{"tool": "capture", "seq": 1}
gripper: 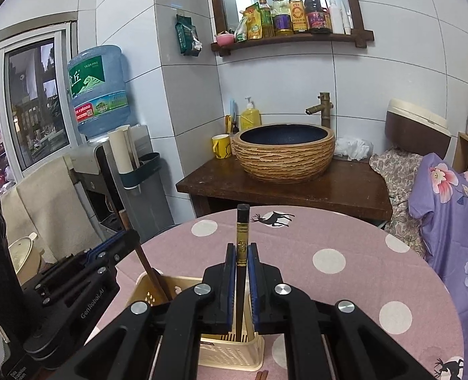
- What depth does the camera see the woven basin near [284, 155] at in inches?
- 23.1 inches
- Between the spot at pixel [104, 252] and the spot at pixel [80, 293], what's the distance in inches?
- 2.0 inches
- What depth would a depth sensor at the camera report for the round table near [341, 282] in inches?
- 12.4 inches
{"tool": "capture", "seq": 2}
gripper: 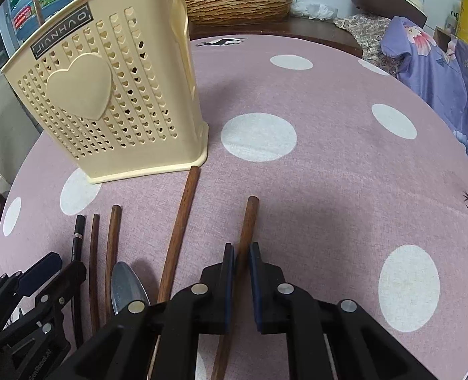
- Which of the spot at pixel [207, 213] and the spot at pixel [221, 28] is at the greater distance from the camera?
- the spot at pixel [221, 28]
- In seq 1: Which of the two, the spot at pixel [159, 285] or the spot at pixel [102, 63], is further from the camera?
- the spot at pixel [102, 63]
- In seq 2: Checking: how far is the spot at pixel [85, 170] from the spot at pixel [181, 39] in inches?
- 5.8 inches
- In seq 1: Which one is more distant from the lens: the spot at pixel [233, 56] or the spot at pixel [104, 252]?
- the spot at pixel [233, 56]
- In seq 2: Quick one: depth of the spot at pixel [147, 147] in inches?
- 5.8 inches
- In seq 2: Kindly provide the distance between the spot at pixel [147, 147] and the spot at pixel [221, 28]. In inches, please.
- 21.3 inches
